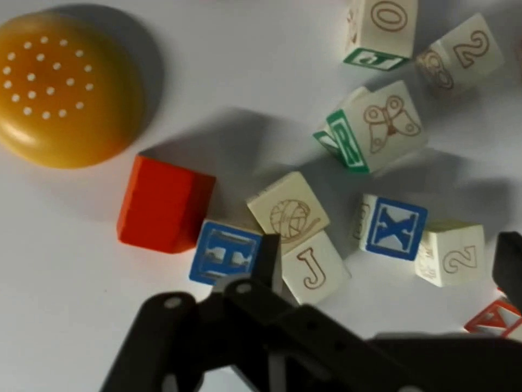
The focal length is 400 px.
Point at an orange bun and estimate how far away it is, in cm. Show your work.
Position in the image: (54, 90)
Opposite edges: (19, 156), (96, 31)
Apparent size = √((96 − 19)² + (156 − 31)²) = 147 px
Real size ≈ 6.8 cm
Distance = focal length × real size ÷ apparent size = 400 × 6.8 ÷ 147 = 18.5 cm
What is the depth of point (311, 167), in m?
0.226
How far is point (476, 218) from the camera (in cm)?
25.4
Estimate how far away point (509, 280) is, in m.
0.147
